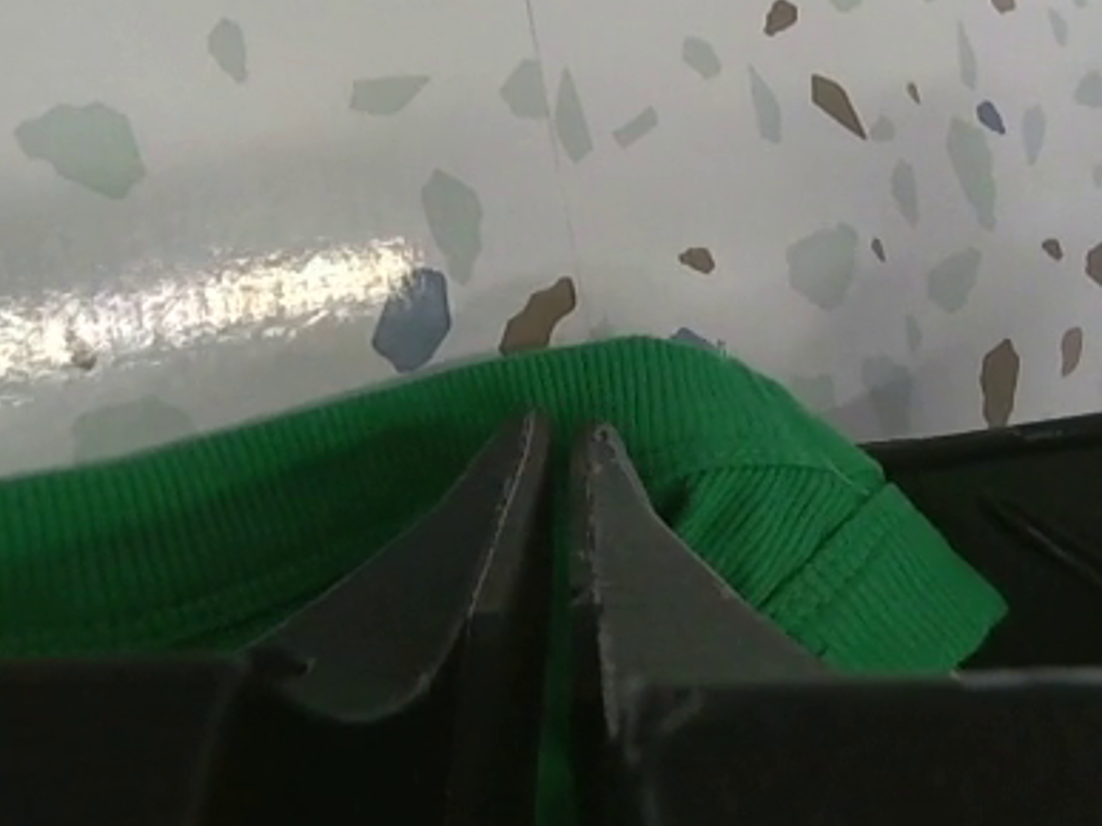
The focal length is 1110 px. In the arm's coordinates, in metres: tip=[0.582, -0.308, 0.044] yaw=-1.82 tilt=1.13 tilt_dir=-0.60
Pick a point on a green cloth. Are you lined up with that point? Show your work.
Green cloth: pixel (189, 545)
Spot straight below the gripper: (465, 440)
Gap right in the image ≈ -0.043 m
Gap up in the image ≈ -0.013 m
Image right, in the arm's axes = (cos(yaw), sin(yaw)) = (cos(-1.82), sin(-1.82)) = (-0.247, -0.969)
Image up, in the arm's axes = (-sin(yaw), cos(yaw)) = (0.969, -0.247)
Move = gap right · image right + gap up · image up = -0.043 · (-0.247, -0.969) + (-0.013) · (0.969, -0.247) = (-0.002, 0.045) m
Goal = tip + move = (0.582, -0.308) + (-0.002, 0.045) = (0.580, -0.263) m
Distance to move = √((-0.002)² + 0.045²) = 0.045 m
Lined up (within 0.02 m)? 0.045 ≥ 0.02, so no
